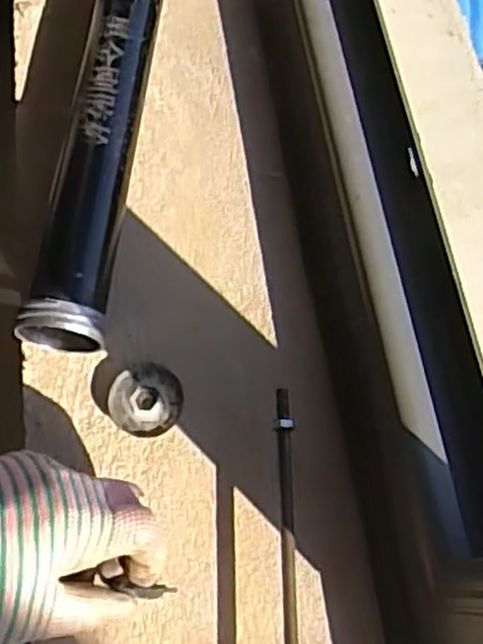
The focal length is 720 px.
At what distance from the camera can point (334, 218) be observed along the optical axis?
0.503m

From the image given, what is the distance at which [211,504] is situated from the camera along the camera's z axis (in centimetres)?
47.0

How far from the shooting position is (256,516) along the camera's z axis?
46.9 cm

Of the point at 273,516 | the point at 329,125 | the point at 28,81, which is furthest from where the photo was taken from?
the point at 28,81

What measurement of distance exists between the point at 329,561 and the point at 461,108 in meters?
0.361

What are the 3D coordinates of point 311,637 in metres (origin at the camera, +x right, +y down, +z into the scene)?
(0.042, 0.188, 0.446)

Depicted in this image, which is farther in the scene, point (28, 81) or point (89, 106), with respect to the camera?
point (28, 81)

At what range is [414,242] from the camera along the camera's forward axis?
56.2 centimetres

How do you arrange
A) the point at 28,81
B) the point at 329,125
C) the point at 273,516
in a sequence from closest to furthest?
the point at 273,516 < the point at 329,125 < the point at 28,81

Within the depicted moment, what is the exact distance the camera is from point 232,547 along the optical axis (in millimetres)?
463

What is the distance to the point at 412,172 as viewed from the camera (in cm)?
51.5

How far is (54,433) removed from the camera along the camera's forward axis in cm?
48.4

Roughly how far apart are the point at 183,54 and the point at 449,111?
8.76 inches

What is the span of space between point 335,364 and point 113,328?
0.509 feet

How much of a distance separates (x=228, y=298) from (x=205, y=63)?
207 mm

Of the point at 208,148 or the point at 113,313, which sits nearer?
the point at 113,313

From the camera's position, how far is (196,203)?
54.1 cm

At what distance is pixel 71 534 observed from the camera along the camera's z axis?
1.174 feet

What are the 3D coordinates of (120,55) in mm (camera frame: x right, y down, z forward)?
(-88, -194, 514)

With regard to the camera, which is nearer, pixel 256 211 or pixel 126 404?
pixel 126 404

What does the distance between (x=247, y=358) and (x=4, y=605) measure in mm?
221

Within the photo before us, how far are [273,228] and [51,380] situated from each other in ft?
0.639

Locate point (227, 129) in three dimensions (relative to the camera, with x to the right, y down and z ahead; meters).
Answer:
(-0.011, -0.154, 0.569)
